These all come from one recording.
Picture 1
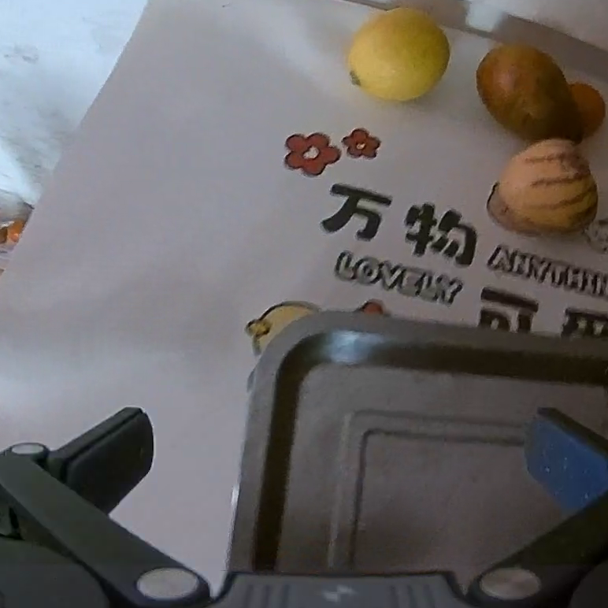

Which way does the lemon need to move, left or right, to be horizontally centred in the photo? Left.
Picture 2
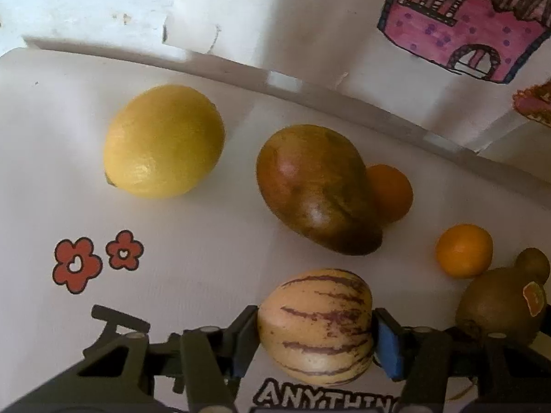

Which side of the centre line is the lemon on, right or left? Left.
